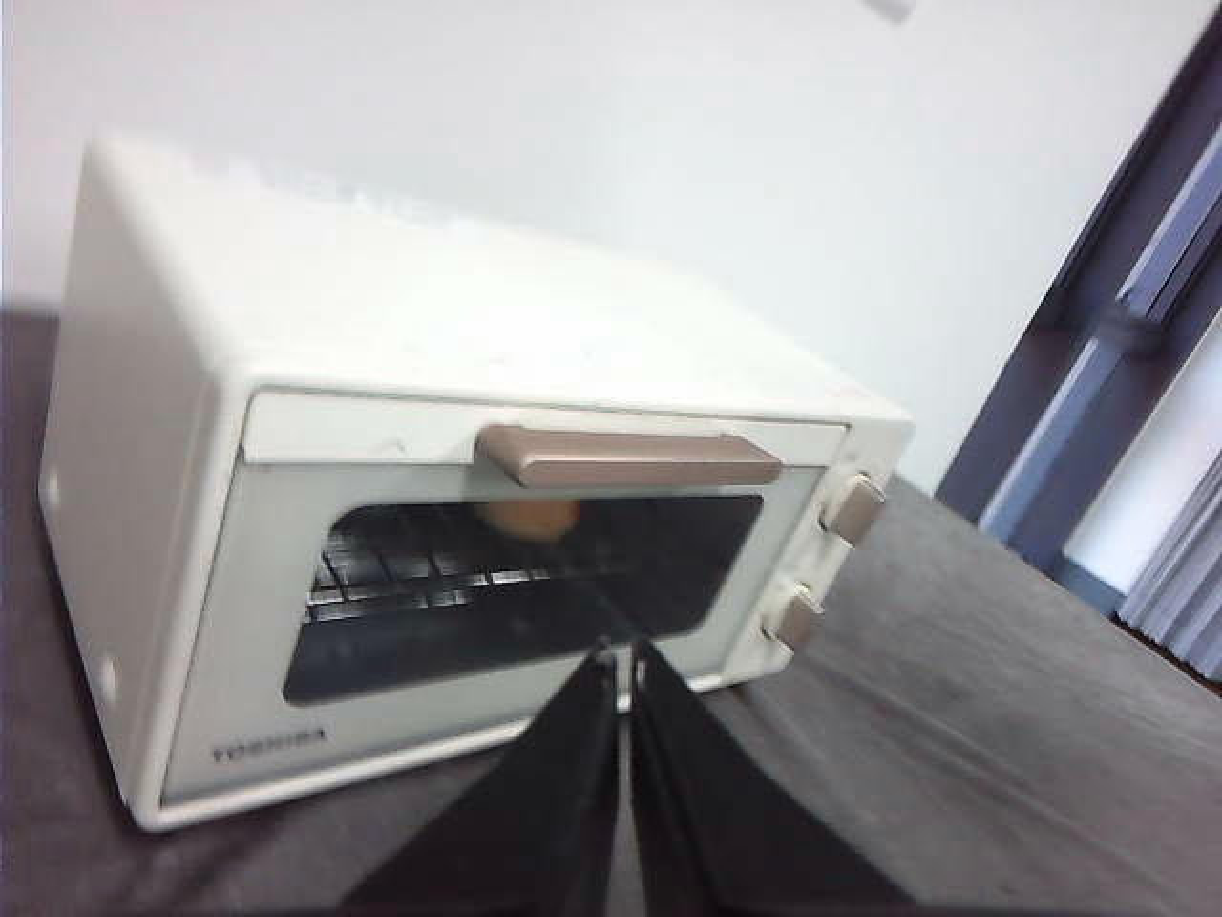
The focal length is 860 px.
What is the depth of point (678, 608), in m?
0.443
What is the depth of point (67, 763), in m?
0.343
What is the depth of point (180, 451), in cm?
26.1
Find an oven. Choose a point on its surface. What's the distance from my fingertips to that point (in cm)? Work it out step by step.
Where the fingertips would meet: at (632, 668), depth: about 12.3 cm
Oven: at (461, 480), depth: about 29.8 cm
Forward = object depth - fingertip depth = 29.8 - 12.3 = 17.5 cm
Right of the fingertips: about -5.8 cm
Down from the fingertips: about -2.2 cm
Distance = sqrt(forward^2 + right^2 + down^2) = sqrt(17.5^2 + (-5.8)^2 + (-2.2)^2) = 18.6 cm
